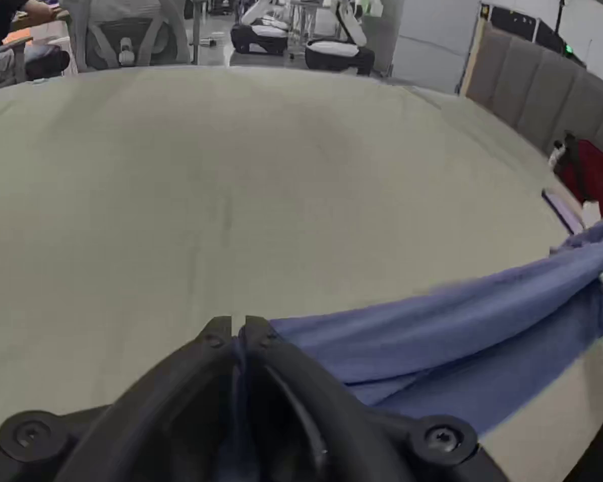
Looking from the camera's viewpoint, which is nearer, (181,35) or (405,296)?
(405,296)

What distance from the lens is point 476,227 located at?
0.399 metres

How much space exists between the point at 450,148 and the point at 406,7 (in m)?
2.749

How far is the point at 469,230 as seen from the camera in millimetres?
391

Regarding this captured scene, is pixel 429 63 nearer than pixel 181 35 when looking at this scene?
No

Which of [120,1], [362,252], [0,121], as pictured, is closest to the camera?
[362,252]

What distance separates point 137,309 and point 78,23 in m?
1.058

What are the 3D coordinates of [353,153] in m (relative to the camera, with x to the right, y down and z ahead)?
(0.094, -0.147, 0.477)

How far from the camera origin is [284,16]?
10.353ft

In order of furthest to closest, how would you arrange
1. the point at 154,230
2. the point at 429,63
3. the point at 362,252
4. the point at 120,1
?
the point at 429,63 > the point at 120,1 > the point at 362,252 > the point at 154,230

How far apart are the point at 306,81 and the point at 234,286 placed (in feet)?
2.347

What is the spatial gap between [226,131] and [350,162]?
21.7 cm

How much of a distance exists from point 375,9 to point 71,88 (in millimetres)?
3372

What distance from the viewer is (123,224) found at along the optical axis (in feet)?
0.890

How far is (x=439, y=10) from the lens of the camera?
2.177 metres

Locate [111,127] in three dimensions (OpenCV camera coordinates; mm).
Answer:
(-339, -202, 408)

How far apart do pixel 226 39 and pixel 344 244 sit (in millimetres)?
4265

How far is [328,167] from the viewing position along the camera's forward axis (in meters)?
0.429

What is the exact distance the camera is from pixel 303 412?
0.070 meters

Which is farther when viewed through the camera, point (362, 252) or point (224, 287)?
point (362, 252)

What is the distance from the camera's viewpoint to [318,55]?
239.6 centimetres

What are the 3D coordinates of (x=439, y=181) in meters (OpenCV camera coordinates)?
(0.249, -0.095, 0.473)

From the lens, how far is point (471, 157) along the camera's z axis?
58.4 cm
